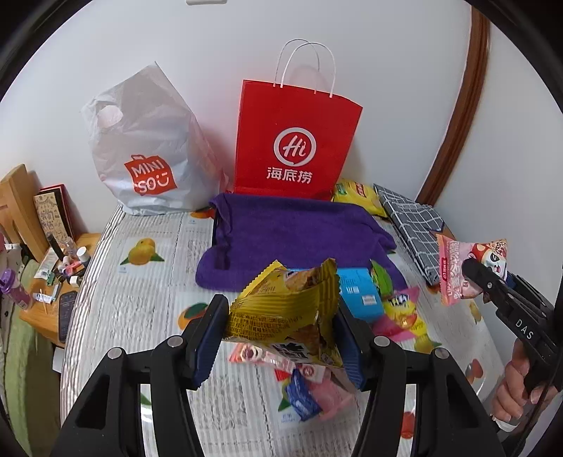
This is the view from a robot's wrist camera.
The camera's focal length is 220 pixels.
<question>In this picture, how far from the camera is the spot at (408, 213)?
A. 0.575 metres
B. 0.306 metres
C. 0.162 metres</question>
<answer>A</answer>
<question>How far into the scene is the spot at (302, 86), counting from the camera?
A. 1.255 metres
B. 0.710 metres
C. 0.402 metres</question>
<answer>C</answer>
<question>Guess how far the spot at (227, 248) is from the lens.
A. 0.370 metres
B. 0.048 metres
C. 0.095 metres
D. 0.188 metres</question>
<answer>A</answer>
